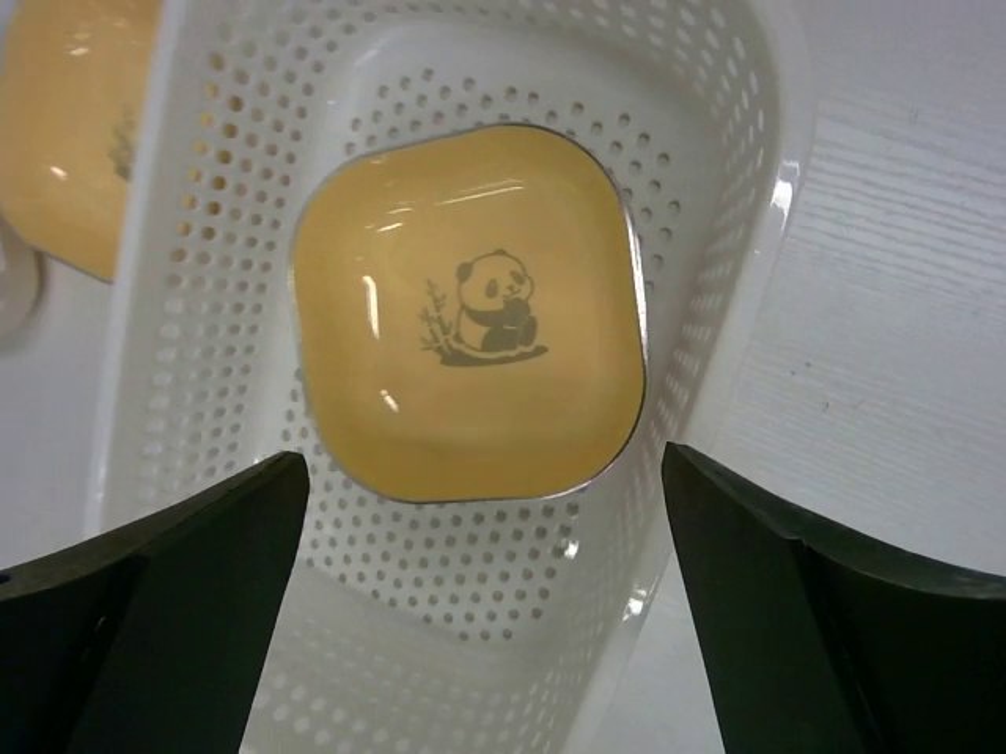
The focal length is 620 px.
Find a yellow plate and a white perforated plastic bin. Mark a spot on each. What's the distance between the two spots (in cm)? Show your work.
Yellow plate: at (466, 270), depth ≈ 26.6 cm
White perforated plastic bin: at (469, 627), depth ≈ 31.9 cm
Offset in the image plane ≈ 17.4 cm
Depth offset = 31.9 - 26.6 = 5.3 cm
Straight-line distance = sqrt(offset in the image plane^2 + depth offset^2) = sqrt(17.4^2 + 5.3^2) = 18.2 cm
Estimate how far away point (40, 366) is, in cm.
39.6
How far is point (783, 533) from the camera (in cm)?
8.9
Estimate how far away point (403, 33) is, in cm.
28.3
